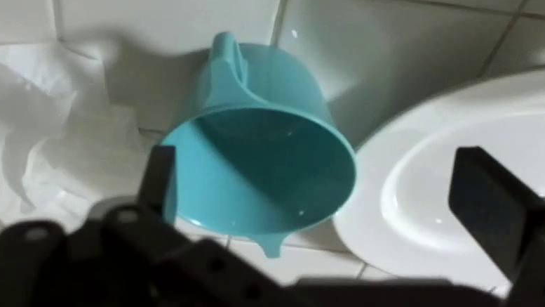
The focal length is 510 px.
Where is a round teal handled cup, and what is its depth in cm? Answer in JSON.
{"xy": [266, 157], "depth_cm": 28.9}
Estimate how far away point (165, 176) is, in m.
0.14
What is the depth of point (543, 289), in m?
0.09
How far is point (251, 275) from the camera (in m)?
0.09
